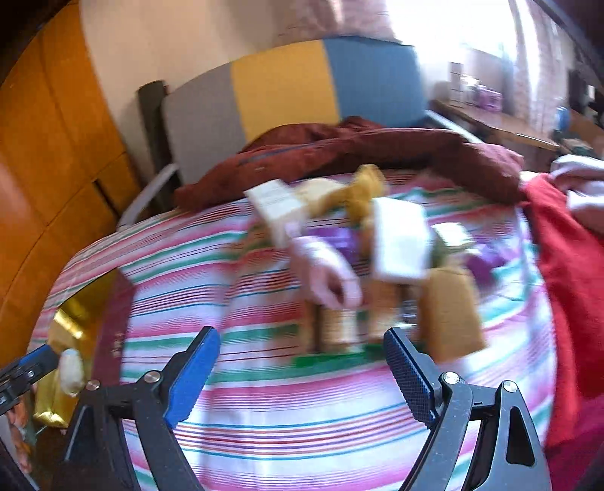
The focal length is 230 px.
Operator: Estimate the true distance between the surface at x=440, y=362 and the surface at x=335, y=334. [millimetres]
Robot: 95 millimetres
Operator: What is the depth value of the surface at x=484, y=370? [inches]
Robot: 5.9 inches
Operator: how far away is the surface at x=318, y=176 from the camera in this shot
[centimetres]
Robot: 42.4 centimetres
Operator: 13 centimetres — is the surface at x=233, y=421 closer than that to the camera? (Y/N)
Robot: N
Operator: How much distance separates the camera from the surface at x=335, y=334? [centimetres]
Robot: 19.6 centimetres
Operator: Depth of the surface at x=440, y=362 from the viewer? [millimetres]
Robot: 149 millimetres
